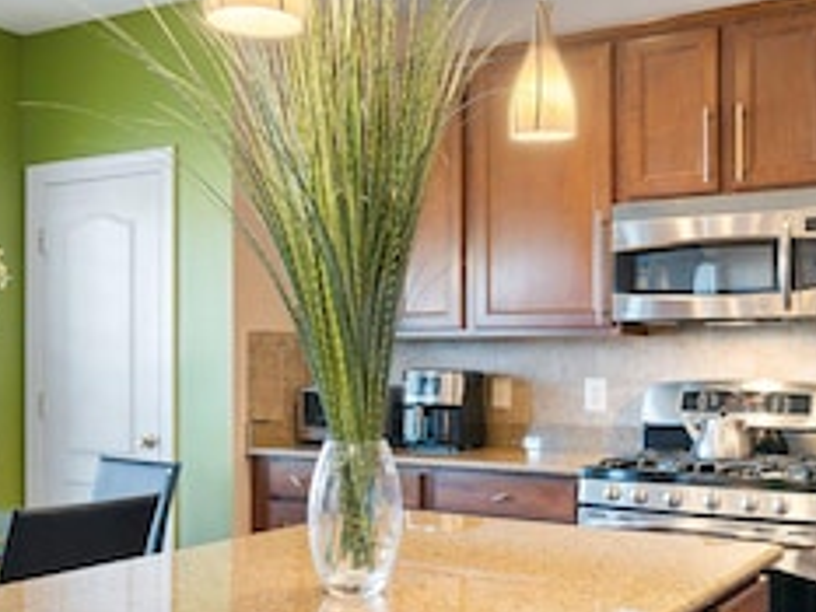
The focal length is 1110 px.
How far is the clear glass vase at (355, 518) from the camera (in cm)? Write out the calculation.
Opposite edges: (356, 443), (353, 595)
Actual size ≈ 22.7 cm
Size in pixels = sqrt((356 - 353)^2 + (595 - 443)^2) = 152 px
Depth = focal length * actual size / size in pixels = 1110 * 22.7 / 152 = 165.8 cm
